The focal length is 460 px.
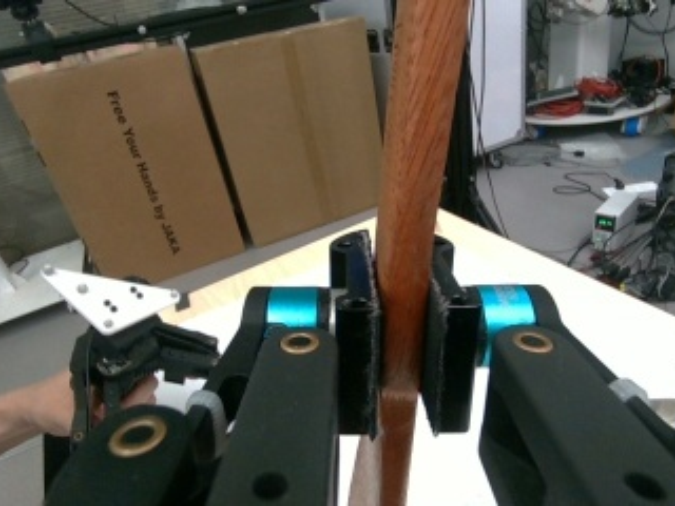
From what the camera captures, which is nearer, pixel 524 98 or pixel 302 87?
pixel 302 87

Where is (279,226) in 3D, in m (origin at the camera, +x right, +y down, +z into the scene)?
(-0.280, -0.127, 2.213)

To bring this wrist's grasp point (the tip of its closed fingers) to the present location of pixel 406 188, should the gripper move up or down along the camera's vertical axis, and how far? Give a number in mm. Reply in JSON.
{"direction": "up", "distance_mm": 18}

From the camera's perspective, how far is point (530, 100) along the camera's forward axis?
109.93 inches

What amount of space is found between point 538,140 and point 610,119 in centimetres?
39.1

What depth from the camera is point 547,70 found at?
2.894 meters

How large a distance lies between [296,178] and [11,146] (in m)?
1.521

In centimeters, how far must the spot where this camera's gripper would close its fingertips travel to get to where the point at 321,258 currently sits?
59.1

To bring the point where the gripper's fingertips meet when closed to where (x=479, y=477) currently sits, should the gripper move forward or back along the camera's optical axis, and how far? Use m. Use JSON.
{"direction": "forward", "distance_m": 0.235}

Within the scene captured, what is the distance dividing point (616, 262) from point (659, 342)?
1328 mm

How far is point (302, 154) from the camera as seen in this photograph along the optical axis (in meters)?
2.117

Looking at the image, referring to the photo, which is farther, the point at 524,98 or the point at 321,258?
the point at 524,98

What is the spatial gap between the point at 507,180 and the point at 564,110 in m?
0.740

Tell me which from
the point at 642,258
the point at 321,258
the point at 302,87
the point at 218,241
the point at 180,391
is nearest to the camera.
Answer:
the point at 180,391

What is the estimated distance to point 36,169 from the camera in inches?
96.37

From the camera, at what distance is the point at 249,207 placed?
212.0cm

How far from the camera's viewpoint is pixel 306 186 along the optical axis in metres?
2.187

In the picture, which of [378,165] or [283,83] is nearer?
[283,83]

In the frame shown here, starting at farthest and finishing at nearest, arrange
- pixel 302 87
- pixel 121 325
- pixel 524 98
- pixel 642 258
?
pixel 524 98 > pixel 302 87 > pixel 642 258 > pixel 121 325

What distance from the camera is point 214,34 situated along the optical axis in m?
1.935

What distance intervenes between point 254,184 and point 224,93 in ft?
1.337

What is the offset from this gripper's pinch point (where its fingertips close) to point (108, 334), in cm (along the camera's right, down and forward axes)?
(-17.7, 5.3, 22.2)

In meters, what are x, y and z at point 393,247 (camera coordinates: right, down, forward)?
(0.010, -0.001, 0.086)

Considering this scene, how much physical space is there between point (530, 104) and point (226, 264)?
2.054 meters

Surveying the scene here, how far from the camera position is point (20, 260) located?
2.496 m

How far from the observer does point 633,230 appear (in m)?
1.723

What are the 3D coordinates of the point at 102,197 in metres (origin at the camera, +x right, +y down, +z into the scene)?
(-0.958, -0.228, 1.864)
